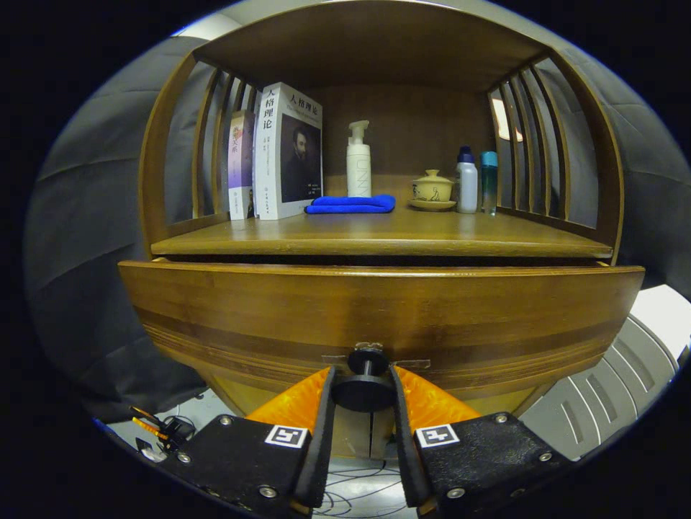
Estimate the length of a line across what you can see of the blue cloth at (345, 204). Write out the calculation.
Real span: about 14.3 cm
Edge pixels: (308, 205), (395, 203)
Span in pixels = sqrt((395 - 308)^2 + (205 - 203)^2) = 87 px
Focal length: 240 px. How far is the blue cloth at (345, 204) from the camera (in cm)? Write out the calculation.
Depth = focal length * real span / span in pixels = 240 * 14.3 / 87 = 39.4 cm
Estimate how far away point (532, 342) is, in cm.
12.7
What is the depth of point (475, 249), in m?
0.166
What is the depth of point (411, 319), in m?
0.125
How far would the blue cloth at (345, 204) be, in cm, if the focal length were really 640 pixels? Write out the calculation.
Depth = focal length * real span / span in pixels = 640 * 14.3 / 87 = 105.2 cm
